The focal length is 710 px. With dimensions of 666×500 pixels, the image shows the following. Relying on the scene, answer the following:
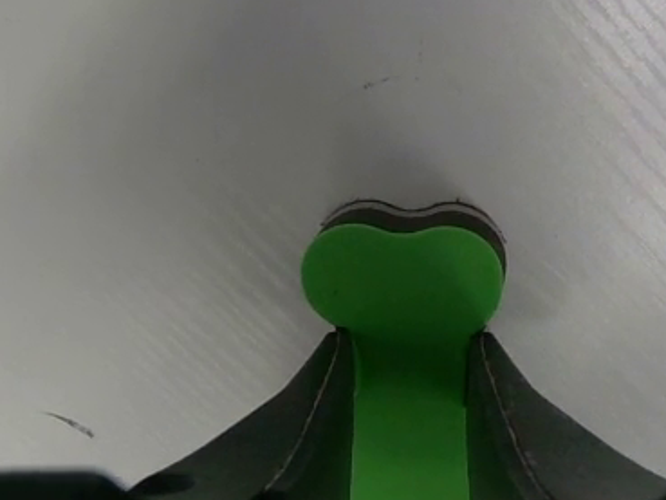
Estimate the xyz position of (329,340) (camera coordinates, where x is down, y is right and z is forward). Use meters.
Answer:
(0.018, 0.000, 0.139)

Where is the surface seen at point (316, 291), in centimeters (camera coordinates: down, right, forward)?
(0.8, -0.3, 14.5)

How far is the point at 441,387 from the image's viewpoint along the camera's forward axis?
14.8cm

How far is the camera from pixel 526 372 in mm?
162

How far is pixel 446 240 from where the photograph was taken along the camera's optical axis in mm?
135

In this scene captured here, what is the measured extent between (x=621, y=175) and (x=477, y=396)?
0.201 ft

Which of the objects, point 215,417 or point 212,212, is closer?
point 212,212

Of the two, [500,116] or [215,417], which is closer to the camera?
[500,116]

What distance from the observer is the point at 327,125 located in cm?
15.0

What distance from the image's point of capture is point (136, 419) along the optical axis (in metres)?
0.192

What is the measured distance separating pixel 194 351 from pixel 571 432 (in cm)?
11.2

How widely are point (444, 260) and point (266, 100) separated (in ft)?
0.167

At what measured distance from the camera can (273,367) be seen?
17.7 cm

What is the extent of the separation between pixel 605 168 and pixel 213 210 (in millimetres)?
86

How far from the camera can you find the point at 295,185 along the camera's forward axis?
0.157 metres

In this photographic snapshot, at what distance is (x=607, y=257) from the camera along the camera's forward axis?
0.147 metres

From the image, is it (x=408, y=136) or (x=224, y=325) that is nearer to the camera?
(x=408, y=136)

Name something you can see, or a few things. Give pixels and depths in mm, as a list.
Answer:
- green eraser (401, 316): 143 mm
